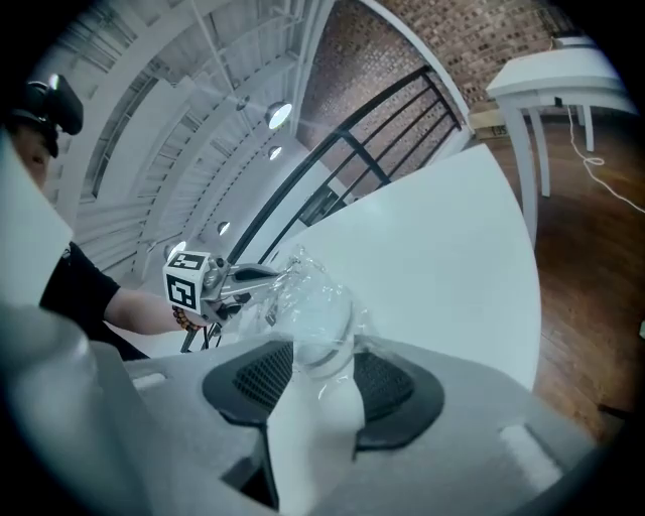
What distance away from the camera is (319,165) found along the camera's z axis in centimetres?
566.1

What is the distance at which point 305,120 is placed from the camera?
3.599 m

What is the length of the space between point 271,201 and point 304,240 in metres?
0.816

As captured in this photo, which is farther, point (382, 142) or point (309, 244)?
point (382, 142)

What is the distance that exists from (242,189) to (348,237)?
6149 millimetres

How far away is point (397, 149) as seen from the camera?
250.4 centimetres

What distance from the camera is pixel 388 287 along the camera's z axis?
0.128 meters

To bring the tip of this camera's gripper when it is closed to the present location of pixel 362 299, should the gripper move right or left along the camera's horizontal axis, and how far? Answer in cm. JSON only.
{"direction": "right", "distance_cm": 4.5}

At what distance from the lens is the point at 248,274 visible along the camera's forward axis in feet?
0.877

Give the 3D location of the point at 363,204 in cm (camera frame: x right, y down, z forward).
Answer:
(7.5, -10.5, 27.4)

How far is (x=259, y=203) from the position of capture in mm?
5396

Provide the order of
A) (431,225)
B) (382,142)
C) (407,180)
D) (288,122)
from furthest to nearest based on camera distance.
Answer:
(288,122) > (382,142) > (407,180) > (431,225)

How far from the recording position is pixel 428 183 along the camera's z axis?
16.0 cm

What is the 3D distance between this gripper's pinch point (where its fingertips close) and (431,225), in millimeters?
142

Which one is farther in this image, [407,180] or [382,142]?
[382,142]

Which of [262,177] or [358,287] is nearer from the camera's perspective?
[358,287]

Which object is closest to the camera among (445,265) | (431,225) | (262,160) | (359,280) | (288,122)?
(445,265)

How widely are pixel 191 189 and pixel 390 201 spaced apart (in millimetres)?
4668

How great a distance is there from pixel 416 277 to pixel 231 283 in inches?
10.05

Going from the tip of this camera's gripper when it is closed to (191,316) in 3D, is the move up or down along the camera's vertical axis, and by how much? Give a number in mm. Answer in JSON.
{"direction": "down", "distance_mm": 48}

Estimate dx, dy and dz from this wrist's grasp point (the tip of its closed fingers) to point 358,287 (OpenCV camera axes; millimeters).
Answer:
(44, -23, 51)

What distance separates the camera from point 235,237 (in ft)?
17.909

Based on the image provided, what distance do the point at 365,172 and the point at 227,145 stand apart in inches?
153.72

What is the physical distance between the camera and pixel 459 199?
0.114m

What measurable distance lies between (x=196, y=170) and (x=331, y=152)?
13.145ft

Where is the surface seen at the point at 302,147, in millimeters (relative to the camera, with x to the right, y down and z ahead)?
(-808, -4375, 5165)

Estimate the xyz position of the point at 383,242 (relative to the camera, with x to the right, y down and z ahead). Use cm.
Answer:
(6.9, -2.0, 17.0)
